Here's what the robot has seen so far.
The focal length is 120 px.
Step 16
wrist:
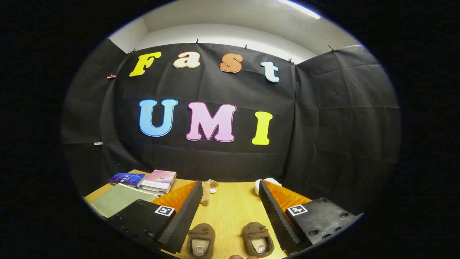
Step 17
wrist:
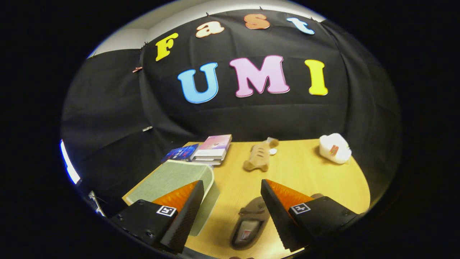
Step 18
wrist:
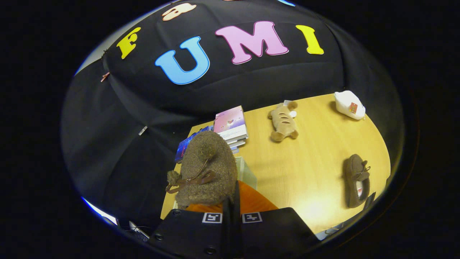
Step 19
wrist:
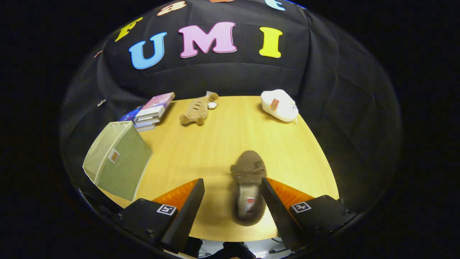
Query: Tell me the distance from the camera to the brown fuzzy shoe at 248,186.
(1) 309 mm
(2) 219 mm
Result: 2
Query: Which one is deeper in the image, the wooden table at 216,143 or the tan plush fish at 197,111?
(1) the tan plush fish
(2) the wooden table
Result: 1
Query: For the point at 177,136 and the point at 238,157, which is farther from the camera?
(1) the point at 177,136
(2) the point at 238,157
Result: 1
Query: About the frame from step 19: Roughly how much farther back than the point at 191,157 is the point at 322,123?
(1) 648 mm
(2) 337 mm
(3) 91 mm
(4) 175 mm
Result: 2
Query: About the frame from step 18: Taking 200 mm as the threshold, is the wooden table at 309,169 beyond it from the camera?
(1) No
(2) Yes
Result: 2
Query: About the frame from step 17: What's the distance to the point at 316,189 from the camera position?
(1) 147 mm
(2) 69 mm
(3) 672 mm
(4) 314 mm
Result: 4
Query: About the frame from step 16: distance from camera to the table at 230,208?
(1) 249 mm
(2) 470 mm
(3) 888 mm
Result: 2
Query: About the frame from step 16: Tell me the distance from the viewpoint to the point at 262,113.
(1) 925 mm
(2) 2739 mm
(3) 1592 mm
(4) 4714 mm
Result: 1
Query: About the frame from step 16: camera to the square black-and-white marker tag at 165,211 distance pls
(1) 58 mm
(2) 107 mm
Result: 1
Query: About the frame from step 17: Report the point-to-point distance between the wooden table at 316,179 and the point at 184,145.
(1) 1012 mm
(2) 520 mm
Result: 1
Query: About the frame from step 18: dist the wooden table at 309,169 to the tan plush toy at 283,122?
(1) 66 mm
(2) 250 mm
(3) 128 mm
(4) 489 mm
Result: 2
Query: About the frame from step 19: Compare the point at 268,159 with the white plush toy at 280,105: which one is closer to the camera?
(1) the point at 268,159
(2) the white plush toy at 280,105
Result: 1
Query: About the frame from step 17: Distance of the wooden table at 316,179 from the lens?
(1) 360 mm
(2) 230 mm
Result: 1
